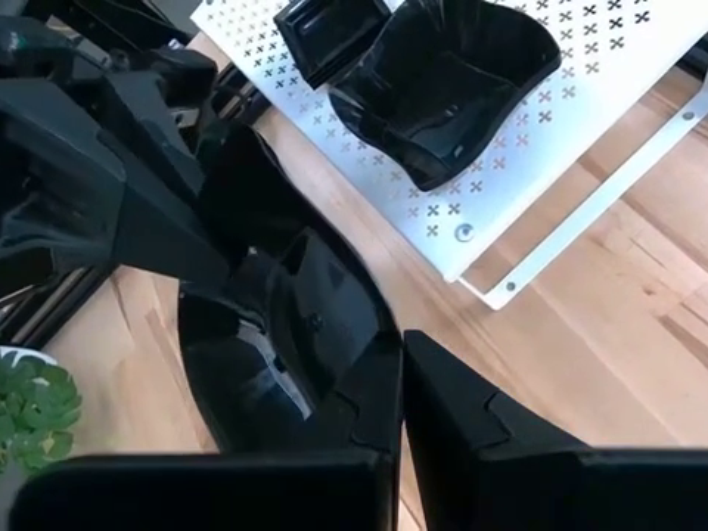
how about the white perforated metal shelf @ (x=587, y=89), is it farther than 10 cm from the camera yes
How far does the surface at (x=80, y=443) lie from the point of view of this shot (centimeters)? about 53.5 cm
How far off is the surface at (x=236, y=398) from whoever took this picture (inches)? about 6.0 in
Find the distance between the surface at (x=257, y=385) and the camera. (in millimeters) about 150 mm
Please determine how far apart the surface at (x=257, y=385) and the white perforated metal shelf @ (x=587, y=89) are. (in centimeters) about 20.8 cm
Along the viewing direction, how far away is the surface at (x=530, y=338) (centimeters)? about 34.6 cm
